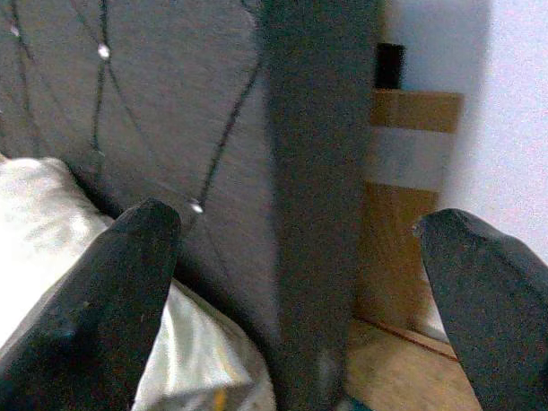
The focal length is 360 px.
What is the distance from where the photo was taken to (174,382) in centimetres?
36.8

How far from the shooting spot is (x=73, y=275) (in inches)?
2.52

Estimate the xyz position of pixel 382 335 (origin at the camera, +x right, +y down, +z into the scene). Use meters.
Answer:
(0.268, 0.320, 0.904)

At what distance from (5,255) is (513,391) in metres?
0.477

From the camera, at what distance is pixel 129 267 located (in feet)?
0.223

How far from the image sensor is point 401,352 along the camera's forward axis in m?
0.870

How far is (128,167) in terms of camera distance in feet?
1.763

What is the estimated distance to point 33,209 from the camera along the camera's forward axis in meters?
0.483

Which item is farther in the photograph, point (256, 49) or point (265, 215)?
point (265, 215)

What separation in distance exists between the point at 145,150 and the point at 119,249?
0.441 metres

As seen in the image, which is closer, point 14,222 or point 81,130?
point 14,222

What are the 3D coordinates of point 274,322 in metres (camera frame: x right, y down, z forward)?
(0.000, 0.150, 0.469)

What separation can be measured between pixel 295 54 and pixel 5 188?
1.581ft

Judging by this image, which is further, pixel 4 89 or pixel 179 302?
pixel 4 89

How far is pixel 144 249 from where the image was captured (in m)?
0.075

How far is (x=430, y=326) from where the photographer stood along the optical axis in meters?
0.883

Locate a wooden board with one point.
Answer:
(405, 217)

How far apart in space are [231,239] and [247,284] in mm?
66
